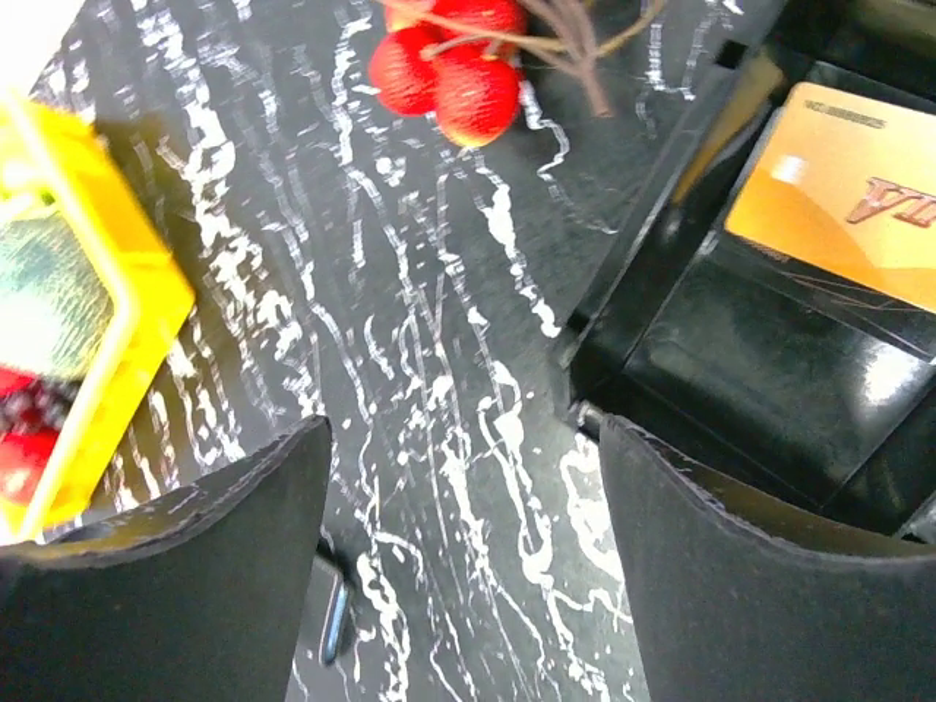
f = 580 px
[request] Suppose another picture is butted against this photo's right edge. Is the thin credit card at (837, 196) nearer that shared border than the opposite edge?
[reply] Yes.
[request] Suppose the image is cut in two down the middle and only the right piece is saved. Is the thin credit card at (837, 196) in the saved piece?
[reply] Yes.
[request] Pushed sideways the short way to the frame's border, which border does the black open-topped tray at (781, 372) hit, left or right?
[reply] Right.
